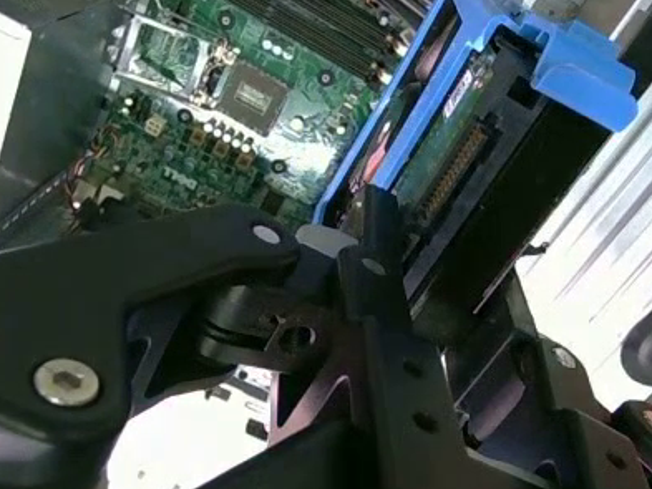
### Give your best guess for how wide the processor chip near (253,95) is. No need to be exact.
4cm

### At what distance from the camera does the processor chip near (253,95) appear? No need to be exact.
46cm

